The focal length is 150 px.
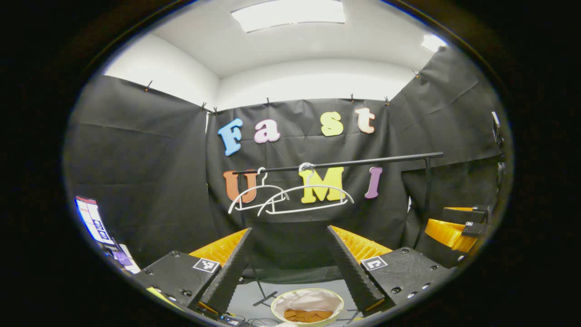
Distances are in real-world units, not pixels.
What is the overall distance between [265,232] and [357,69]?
2410 mm

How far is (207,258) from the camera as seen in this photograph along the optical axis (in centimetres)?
8.0

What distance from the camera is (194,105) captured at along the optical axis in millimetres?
979

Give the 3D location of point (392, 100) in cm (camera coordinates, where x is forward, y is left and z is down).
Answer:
(88.1, -81.3, -61.7)

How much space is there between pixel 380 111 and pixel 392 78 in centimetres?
124.4

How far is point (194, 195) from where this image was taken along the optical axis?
0.937 metres

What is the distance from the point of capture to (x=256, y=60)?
5.195 feet

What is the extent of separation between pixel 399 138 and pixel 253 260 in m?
1.686

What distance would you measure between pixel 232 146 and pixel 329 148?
77.1 centimetres

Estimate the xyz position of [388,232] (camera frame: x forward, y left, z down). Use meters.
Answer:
(0.878, -0.759, 0.600)

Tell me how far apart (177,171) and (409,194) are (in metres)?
1.744

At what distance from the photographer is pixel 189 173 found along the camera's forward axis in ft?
3.051

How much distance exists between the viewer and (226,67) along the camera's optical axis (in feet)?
5.386

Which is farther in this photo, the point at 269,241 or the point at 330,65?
the point at 330,65

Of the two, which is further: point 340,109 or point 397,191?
point 340,109

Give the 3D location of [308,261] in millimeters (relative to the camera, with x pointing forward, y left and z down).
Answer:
(982, -126, 910)

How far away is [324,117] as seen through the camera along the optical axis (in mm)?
1073

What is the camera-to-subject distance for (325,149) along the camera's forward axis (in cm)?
105.4

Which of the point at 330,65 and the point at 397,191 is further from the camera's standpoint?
the point at 330,65

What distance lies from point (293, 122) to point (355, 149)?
53.1 centimetres

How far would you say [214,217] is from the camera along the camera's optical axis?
108.5 cm

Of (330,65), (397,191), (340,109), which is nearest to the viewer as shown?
(397,191)

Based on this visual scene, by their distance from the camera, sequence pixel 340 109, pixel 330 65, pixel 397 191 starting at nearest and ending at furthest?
pixel 397 191 → pixel 340 109 → pixel 330 65
